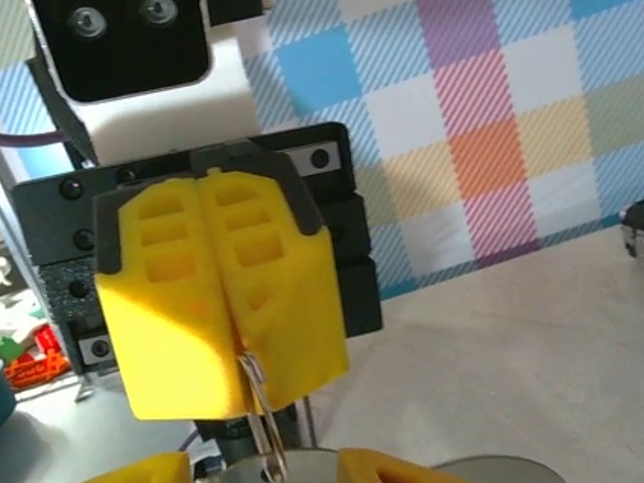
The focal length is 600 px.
Q: the spot at (450, 423) or the spot at (50, 369) nearer to camera
Options: the spot at (450, 423) | the spot at (50, 369)
A: the spot at (450, 423)
Q: Seen from the camera, which is farther off, the spot at (430, 3) or the spot at (35, 186)?
Options: the spot at (430, 3) | the spot at (35, 186)
A: the spot at (430, 3)
Q: Guess how far the spot at (35, 391) is from the lens.
Options: 15.6in | 32.7in
A: 32.7in
Q: I'm trying to tell which is farther from the camera, the spot at (315, 283) or the spot at (415, 418).
Options: the spot at (415, 418) | the spot at (315, 283)
A: the spot at (415, 418)
Q: Estimate how far the spot at (430, 3) lies from the spot at (35, 186) in the physical scene.
Options: 16.8in | 26.2in
A: 26.2in
